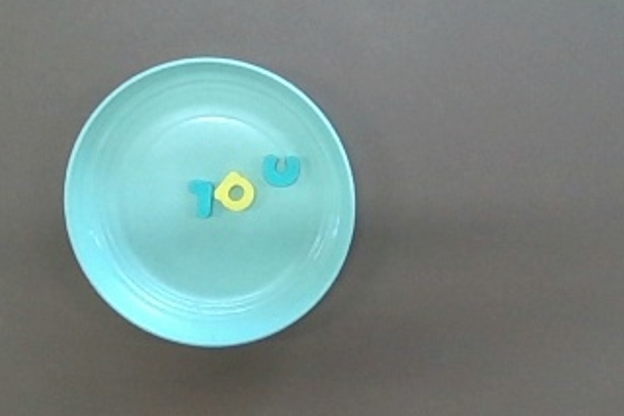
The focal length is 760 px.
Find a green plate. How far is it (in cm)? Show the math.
Pixel: (229, 276)
Endpoints: (65, 202), (353, 202)
Apparent span = 353 - 65 = 288 px
Actual span ≈ 19.6 cm
Depth = focal length × actual span / apparent span = 760 × 19.6 / 288 = 51.7 cm
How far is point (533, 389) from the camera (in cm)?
55.6
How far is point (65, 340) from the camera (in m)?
0.556
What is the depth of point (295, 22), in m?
0.516
